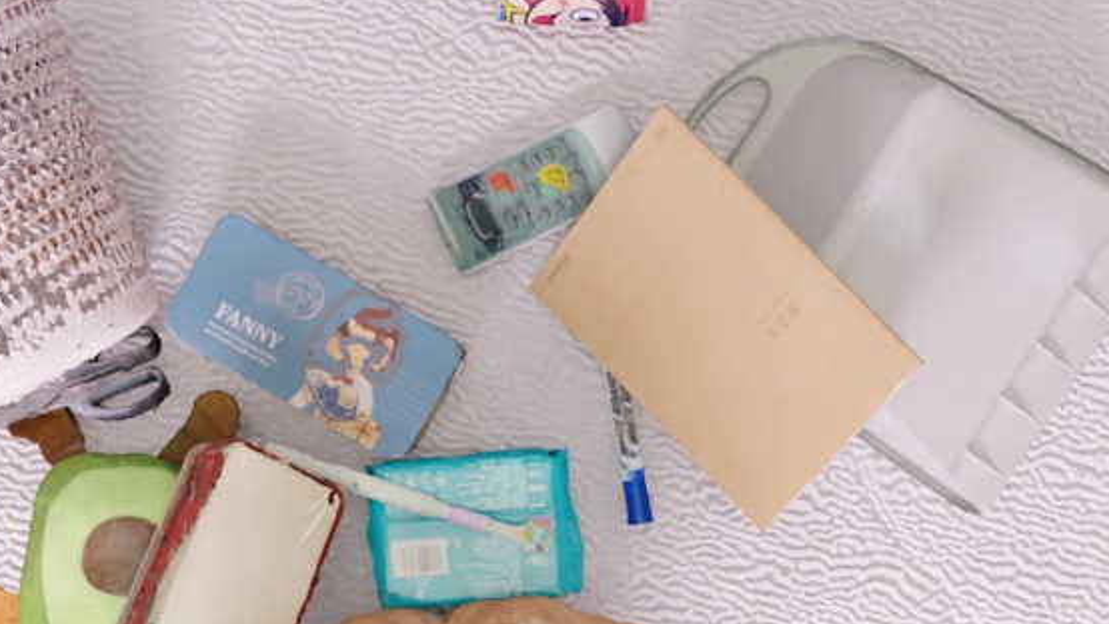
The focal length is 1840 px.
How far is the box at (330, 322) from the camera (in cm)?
111.8
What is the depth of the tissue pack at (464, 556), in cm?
112.9
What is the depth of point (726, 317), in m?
1.061
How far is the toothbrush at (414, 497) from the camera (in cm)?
109.5
